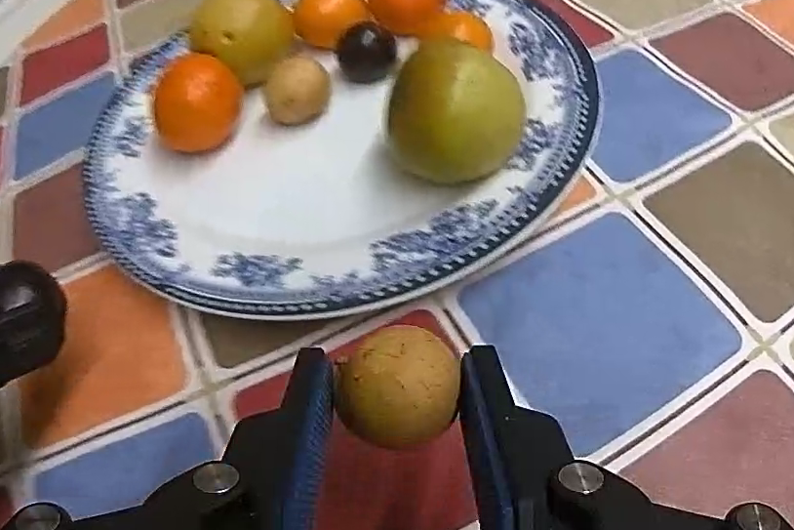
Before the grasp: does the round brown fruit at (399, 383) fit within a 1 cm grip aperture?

no

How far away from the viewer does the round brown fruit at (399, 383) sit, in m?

That's 0.109 m.

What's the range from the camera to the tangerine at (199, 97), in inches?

Roughly 8.8 in.

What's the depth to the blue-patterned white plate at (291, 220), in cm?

21.1 cm from the camera.

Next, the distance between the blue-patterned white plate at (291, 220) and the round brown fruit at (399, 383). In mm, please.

My estimate is 112 mm.

